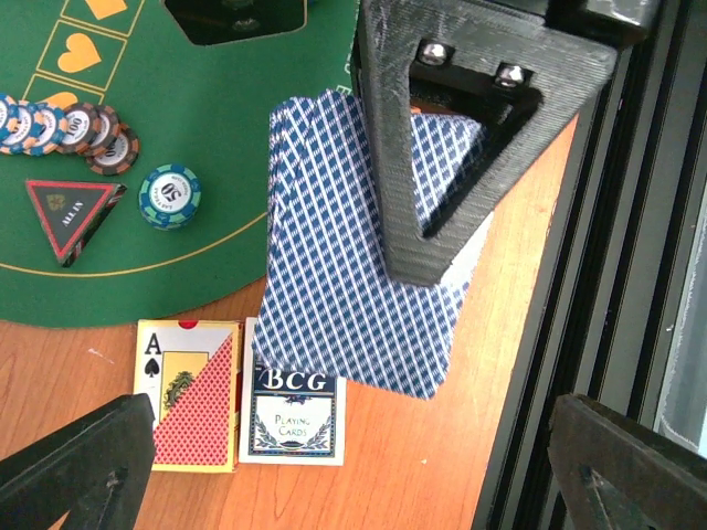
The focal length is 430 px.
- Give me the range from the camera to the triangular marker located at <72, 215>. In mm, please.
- 289 mm
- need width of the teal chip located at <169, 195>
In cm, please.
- 4.2 cm
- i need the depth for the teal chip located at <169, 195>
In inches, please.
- 11.3 in
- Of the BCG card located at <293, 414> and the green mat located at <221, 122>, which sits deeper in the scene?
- The green mat
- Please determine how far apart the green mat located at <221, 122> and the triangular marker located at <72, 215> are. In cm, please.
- 12.0 cm
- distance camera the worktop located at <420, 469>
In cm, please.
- 28.1 cm
